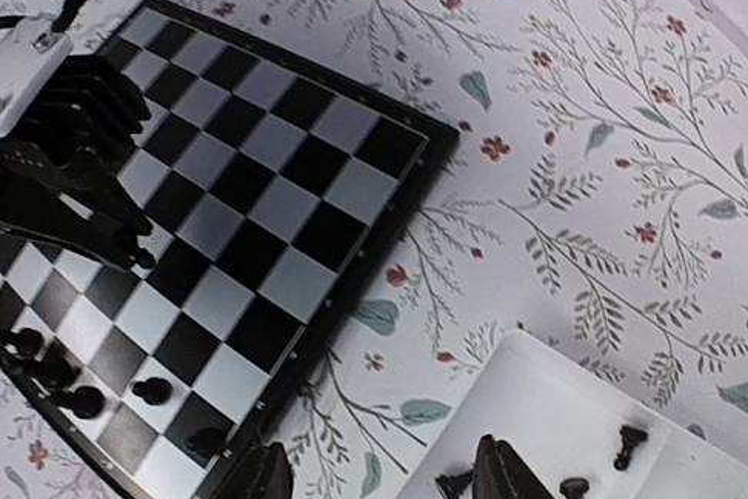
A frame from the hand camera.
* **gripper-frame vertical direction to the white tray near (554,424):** down
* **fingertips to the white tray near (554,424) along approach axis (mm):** 110
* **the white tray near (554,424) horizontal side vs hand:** right
